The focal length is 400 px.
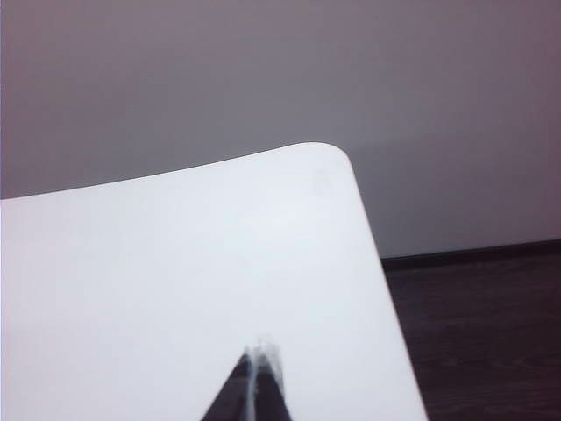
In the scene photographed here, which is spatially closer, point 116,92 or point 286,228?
point 286,228

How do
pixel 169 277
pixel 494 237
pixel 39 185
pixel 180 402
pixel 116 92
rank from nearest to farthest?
pixel 180 402, pixel 169 277, pixel 116 92, pixel 39 185, pixel 494 237

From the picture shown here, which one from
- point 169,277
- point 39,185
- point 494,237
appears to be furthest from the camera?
point 494,237

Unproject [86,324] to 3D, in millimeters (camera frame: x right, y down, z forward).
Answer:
(-164, 94, 330)

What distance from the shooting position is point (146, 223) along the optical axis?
0.412 m

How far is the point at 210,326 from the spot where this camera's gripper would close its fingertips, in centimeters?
23.0

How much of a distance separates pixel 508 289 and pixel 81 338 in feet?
3.668

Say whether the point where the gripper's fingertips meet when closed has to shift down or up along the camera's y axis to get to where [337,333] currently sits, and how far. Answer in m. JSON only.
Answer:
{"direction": "down", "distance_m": 0.055}

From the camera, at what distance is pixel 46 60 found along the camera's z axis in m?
0.722

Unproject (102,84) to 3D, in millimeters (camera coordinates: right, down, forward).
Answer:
(-344, -235, 756)

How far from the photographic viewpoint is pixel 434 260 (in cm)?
117.1

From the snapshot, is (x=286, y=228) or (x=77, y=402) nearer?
(x=77, y=402)

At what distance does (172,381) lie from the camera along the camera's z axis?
28.5 cm

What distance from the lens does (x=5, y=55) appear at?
71.1 cm

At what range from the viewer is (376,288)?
1.047ft

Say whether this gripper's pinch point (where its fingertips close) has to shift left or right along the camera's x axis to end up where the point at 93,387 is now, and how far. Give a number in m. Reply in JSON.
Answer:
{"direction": "left", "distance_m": 0.130}

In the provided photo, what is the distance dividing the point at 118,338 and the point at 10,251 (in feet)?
0.599

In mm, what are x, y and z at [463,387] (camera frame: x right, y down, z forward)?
(420, 421, 948)

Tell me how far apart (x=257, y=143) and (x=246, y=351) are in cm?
61.2

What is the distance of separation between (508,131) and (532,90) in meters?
0.094

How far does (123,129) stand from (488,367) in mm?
1002

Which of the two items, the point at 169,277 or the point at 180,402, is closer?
the point at 180,402

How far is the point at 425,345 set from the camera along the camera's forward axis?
1.033 m

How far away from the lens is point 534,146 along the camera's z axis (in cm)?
89.3

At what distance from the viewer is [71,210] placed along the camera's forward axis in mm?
443

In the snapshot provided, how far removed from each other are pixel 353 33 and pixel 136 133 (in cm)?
47.2

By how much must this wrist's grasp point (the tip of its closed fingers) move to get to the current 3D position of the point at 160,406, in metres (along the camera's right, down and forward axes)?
(-0.076, 0.097, 0.177)
